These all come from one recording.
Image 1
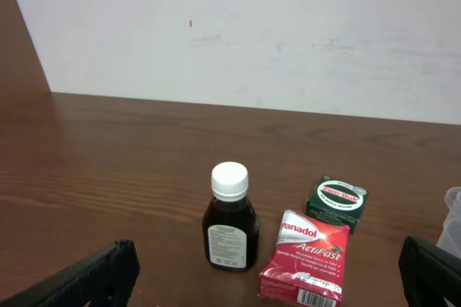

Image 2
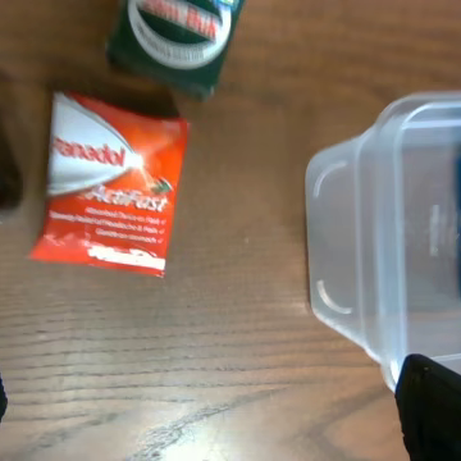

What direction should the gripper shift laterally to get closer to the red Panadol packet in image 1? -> right
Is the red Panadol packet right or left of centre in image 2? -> left
